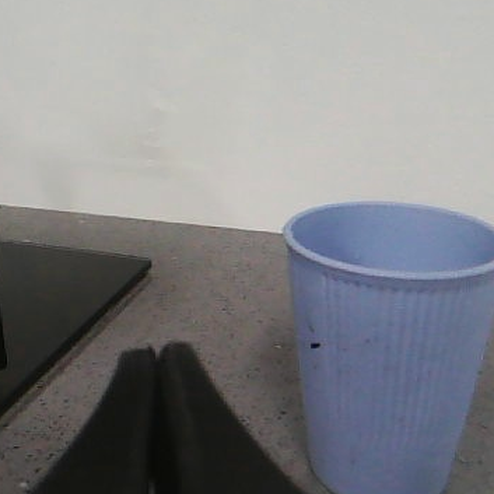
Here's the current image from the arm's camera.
Viewed in portrait after a clockwise quarter-turn, does the light-blue ribbed cup lie toward the bottom or top?
Answer: Bottom
Looking at a transparency of this image from its reverse side, is the light-blue ribbed cup to the left or right?
Answer: Left
